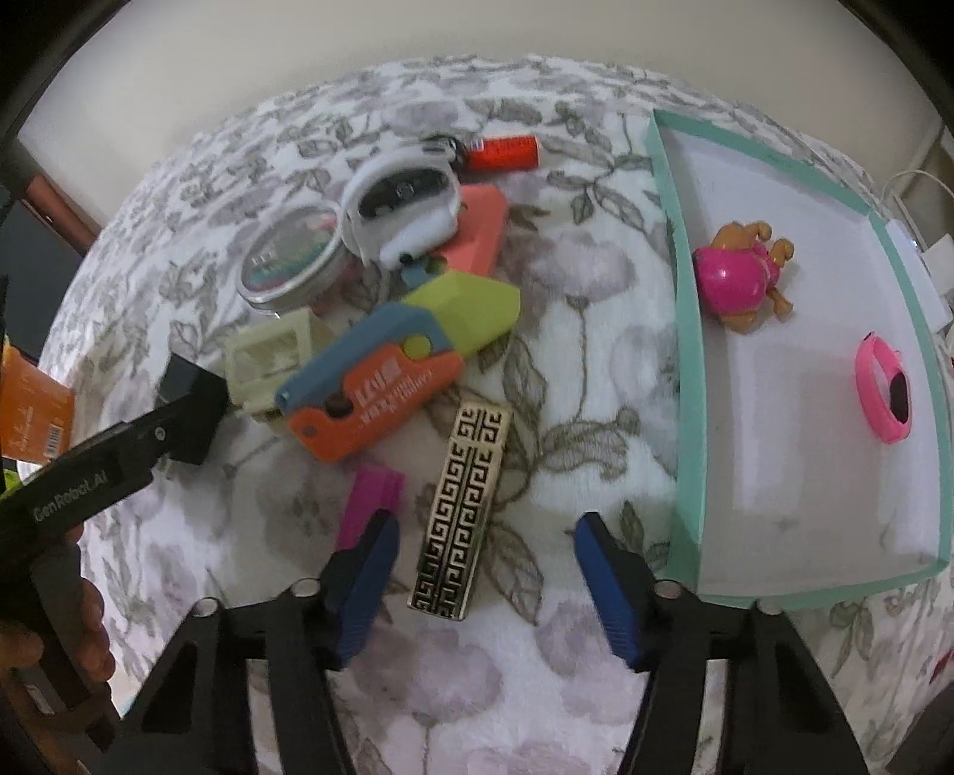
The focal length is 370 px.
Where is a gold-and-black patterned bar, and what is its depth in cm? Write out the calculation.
Position in the image: (462, 507)
Opposite edges: (432, 501), (489, 514)
Size in pixels = sqrt((489 - 432)^2 + (514 - 501)^2) = 58 px
True size: about 2.0 cm
Depth = focal length * true size / size in pixels = 370 * 2.0 / 58 = 12.8 cm
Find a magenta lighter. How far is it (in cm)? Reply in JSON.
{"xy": [368, 497], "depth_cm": 13.5}
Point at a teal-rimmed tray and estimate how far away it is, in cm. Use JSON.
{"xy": [688, 370], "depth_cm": 12.9}
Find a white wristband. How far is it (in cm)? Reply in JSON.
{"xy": [406, 205], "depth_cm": 13.8}
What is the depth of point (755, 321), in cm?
14.4
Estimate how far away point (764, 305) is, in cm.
14.5
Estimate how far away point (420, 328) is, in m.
0.131
